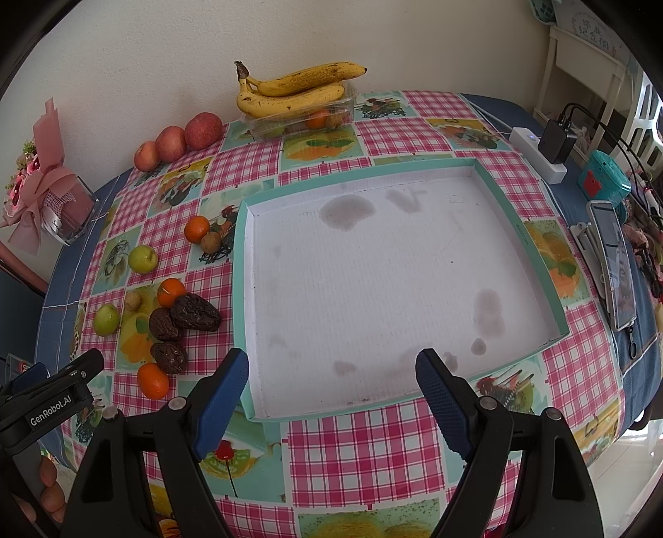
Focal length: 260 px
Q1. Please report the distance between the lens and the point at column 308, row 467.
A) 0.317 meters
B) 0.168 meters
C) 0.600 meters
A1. B)

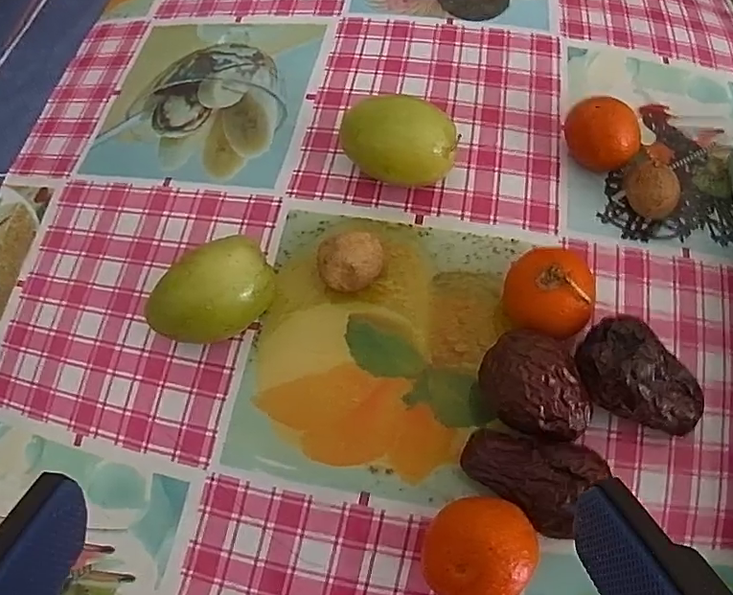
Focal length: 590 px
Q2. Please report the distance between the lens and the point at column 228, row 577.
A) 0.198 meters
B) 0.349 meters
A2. A)

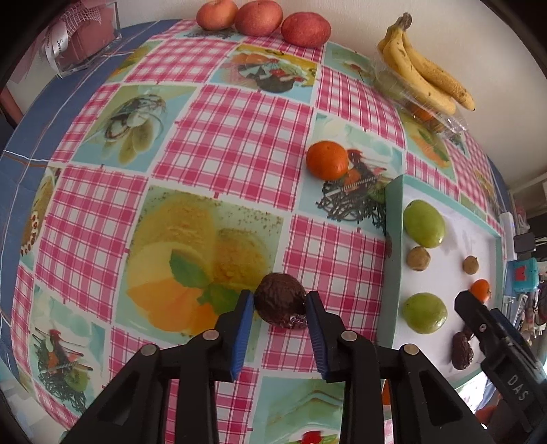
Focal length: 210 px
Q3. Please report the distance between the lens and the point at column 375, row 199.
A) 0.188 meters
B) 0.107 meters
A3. A)

